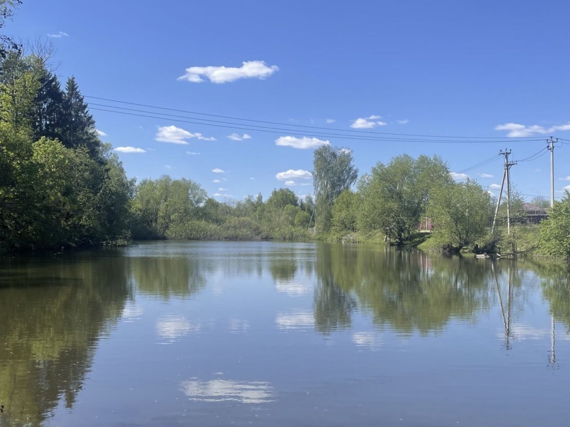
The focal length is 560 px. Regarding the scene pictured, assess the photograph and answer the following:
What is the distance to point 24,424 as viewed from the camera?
266 inches

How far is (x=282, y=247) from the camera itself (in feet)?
220

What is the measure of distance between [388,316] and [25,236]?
30.6 meters

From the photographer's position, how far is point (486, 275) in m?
29.6

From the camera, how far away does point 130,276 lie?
86.0ft

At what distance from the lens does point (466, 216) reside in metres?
48.7

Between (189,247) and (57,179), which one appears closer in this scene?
(57,179)

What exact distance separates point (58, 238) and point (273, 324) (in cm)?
3275

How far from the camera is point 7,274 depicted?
81.2 feet

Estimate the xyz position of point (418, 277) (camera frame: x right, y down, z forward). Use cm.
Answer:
(665, 321, 2800)

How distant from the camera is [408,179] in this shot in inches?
2709

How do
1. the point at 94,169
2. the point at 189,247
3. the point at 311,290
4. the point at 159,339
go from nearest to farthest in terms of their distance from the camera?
1. the point at 159,339
2. the point at 311,290
3. the point at 94,169
4. the point at 189,247

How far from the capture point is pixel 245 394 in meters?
8.32

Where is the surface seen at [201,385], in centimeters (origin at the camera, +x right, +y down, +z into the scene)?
(-133, 275, 873)

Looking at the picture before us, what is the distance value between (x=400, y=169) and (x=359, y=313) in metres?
54.4

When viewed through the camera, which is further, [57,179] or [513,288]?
[57,179]

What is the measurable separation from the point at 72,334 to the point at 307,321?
604cm

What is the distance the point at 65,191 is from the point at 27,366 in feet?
117

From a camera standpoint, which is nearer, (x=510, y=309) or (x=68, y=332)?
(x=68, y=332)

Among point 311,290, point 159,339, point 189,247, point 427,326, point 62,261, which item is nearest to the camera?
point 159,339

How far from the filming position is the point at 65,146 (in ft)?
168

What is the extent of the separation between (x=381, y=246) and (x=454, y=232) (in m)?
19.9

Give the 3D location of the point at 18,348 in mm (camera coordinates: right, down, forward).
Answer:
(-5251, 2676, 10613)
